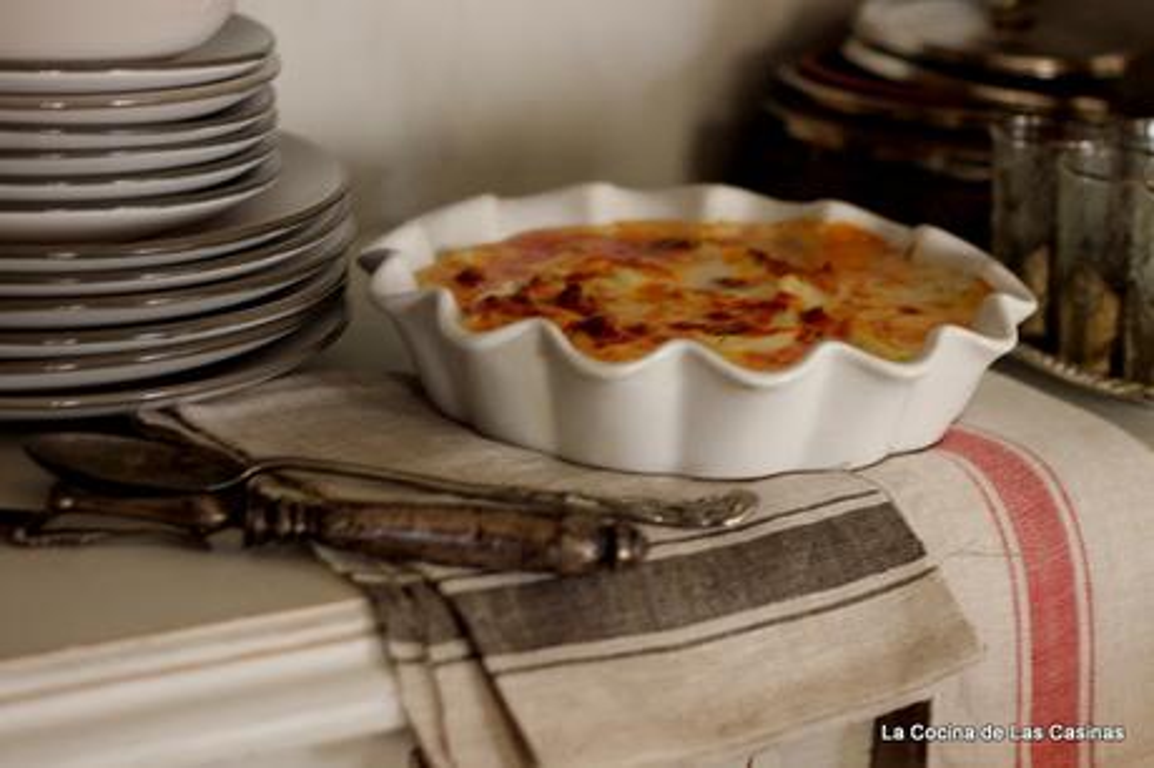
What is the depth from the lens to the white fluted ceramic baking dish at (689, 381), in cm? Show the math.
Edge pixels: (369, 289), (1035, 310)
Actual size parallel to the image plane ≈ 26.3 cm
Size in pixels = √((1035 − 369)² + (310 − 289)²) = 666 px
Focal length ≈ 2710 px
Distance = focal length × actual size ÷ size in pixels = 2710 × 26.3 ÷ 666 = 107.0 cm
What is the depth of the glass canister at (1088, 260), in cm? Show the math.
Edge pixels: (1095, 144), (1089, 371)
Actual size parallel to the image plane ≈ 10.2 cm
Size in pixels = √((1095 − 1089)² + (371 − 144)²) = 227 px
Distance = focal length × actual size ÷ size in pixels = 2710 × 10.2 ÷ 227 = 121.8 cm
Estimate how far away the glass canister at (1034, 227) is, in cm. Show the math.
Edge pixels: (1078, 122), (1022, 336)
Actual size parallel to the image plane ≈ 10.2 cm
Size in pixels = √((1078 − 1022)² + (336 − 122)²) = 221 px
Distance = focal length × actual size ÷ size in pixels = 2710 × 10.2 ÷ 221 = 125.1 cm
